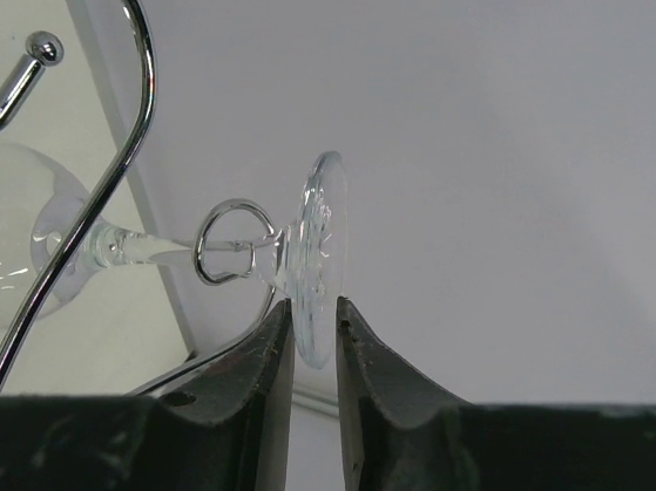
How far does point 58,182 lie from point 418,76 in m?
0.372

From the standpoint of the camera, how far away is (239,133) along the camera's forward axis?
1.674 feet

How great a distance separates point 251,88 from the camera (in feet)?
1.544

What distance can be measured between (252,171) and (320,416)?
446 mm

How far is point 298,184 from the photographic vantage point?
0.526m

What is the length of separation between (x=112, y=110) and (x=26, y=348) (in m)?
0.277

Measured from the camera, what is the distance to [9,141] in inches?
16.33

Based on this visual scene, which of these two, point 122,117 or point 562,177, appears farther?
point 122,117

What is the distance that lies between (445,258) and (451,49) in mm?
225

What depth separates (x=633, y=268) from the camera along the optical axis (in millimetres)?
443

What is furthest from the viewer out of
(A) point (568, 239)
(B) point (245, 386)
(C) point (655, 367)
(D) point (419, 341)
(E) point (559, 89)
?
(D) point (419, 341)

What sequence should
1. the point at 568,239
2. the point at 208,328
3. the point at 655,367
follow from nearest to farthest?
1. the point at 568,239
2. the point at 655,367
3. the point at 208,328

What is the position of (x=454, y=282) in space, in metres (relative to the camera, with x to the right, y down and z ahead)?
(0.147, 0.044, 0.534)

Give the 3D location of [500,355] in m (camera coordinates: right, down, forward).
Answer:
(0.217, 0.139, 0.577)

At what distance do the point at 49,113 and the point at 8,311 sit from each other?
0.198 meters

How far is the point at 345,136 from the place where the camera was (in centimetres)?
46.7

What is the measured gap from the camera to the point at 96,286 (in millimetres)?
552

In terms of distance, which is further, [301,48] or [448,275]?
[448,275]

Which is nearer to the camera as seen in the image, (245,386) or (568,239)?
(245,386)

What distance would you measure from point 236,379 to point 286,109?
1.384ft

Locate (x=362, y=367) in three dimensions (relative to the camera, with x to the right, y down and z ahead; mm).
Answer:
(7, 24, 89)

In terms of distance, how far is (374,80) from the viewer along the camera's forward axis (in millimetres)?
421

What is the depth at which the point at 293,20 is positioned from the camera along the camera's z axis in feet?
1.357
